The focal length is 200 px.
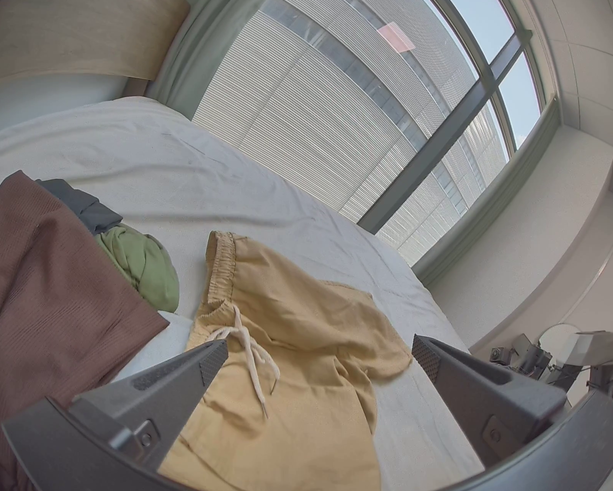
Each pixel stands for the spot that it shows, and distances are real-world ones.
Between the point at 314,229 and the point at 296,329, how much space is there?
0.484 m

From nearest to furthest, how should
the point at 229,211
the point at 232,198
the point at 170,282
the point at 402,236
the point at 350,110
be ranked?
the point at 170,282, the point at 229,211, the point at 232,198, the point at 350,110, the point at 402,236

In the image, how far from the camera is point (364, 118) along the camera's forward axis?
41.82 inches

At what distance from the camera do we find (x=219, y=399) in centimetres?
14.5

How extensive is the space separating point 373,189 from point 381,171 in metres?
0.144

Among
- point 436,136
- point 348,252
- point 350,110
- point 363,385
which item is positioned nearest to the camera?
point 363,385

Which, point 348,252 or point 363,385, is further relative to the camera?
point 348,252

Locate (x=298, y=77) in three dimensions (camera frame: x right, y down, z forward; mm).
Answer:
(-53, -903, 866)

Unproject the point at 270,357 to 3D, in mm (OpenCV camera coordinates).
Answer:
(-42, 130, 213)

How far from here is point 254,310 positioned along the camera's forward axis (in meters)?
0.242

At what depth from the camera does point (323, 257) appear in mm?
573

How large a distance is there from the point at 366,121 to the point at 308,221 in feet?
2.791

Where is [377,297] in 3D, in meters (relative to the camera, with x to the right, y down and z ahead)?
(0.227, 0.168, 0.605)

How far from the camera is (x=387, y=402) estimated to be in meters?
0.287

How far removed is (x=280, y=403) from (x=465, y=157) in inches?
75.49

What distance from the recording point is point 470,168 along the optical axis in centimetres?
131.4

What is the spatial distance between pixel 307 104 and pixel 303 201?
1.941ft

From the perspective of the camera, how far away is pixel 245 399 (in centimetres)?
16.5

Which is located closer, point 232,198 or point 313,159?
point 232,198

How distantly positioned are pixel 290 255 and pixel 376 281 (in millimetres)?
395

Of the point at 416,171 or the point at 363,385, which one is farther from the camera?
the point at 416,171

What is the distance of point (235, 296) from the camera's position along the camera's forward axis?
240 mm

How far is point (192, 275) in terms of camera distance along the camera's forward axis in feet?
0.861
